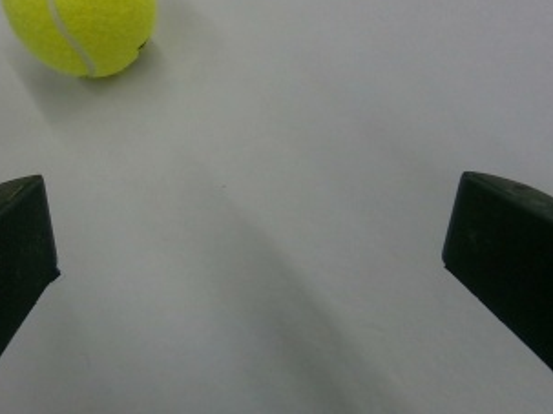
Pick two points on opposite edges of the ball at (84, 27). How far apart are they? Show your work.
Real size: about 5.8 cm
Edges: (11, 27), (152, 27)
Apparent size = 152 - 11 = 141 px
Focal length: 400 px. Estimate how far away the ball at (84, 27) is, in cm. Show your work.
Distance from the camera = focal length * real size / apparent size = 400 * 5.8 / 141 = 16.5 cm
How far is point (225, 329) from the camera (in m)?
0.151
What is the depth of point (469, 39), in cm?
20.9
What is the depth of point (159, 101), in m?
0.197
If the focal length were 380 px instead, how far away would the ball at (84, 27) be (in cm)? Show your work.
Distance from the camera = focal length * real size / apparent size = 380 * 5.8 / 141 = 15.6 cm
